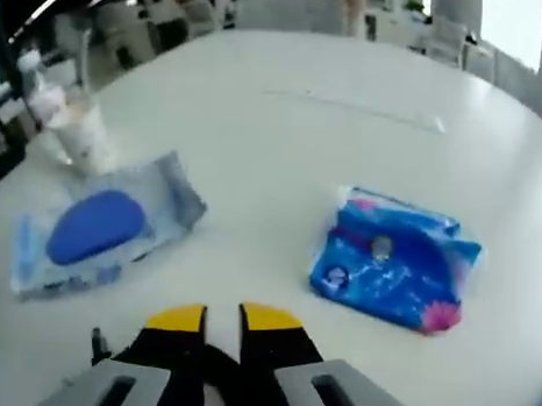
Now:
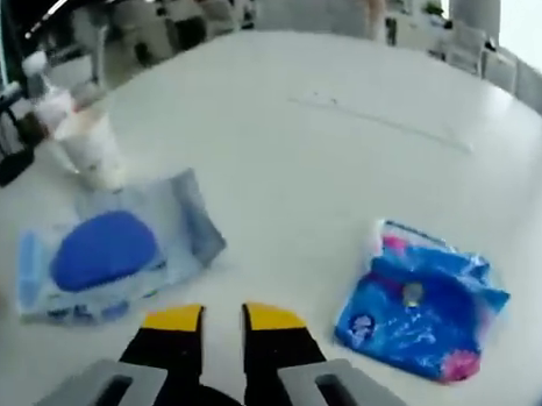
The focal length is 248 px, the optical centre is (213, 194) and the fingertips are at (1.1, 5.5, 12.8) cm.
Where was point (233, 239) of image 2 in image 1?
[212, 204]
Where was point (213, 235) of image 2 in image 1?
[195, 202]
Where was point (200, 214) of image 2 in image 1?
[184, 187]
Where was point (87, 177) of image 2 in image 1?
[79, 165]
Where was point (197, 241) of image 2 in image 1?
[181, 210]
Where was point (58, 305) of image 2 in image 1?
[54, 279]
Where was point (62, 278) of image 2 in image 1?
[57, 254]
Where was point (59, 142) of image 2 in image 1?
[54, 130]
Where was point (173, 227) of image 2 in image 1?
[160, 200]
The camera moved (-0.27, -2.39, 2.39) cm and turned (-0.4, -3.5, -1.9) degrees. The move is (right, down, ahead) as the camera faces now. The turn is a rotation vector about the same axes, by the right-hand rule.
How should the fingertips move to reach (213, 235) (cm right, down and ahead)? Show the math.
Same point in image 1: (195, 202)
Lens distortion: small
With the camera's turn undone = (195, 202) rotated by (0.4, 3.5, 1.9) degrees = (210, 200)
Disparity in y = 200 - 235 = -35 px
Pixels from centre = 200 - 194 = 6 px
Depth = (focal length * move down - pixels from centre * move ahead) / disparity = (248 * (-2.39) - 6 * 2.39) / (-35) = (-592.72 - 14.34) / (-35) = -607.06 / (-35) = 17.3 cm
Right of the camera = (x - centre x) * depth / focal length = (213 - 213) * 17.3 / 248 = 0.0 cm
Down from the camera = (y - centre y) * depth / focal length = (235 - 194) * 17.3 / 248 = 2.9 cm
Offset = (right, down, depth) - fingertips = (0.0, 2.9, 17.3) - (1.1, 5.5, 12.8) = (-1.1, -2.6, 4.5) cm
Is that point where the fingertips would close? no
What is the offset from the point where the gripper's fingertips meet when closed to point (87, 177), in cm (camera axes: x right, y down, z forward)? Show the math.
Same point in image 1: (79, 165)
Lens distortion: too large to triangulate
Depth ~ 25.4 cm
Right of the camera ~ -14.2 cm
Down from the camera ~ -1.9 cm
Offset = (right, down, depth) - fingertips = (-14.2, -1.9, 25.4) - (1.1, 5.5, 12.8) = (-15.3, -7.4, 12.6) cm
Is that point where the fingertips would close? no
